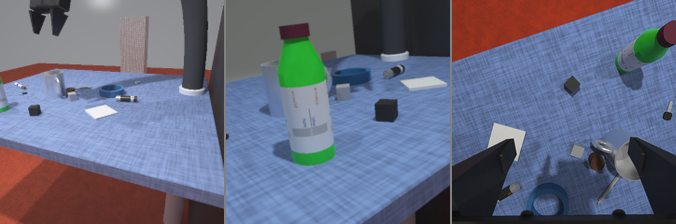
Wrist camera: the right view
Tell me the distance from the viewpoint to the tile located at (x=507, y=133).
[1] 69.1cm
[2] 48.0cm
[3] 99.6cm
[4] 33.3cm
4
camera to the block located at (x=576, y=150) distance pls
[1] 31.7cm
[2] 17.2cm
1
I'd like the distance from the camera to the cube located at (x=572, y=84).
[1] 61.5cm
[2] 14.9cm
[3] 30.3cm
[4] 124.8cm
3
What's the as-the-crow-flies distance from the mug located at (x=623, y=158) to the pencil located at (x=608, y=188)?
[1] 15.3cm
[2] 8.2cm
2
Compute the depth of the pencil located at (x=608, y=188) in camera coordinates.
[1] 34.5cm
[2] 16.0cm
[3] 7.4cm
1
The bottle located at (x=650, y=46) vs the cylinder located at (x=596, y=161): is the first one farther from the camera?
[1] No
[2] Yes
1
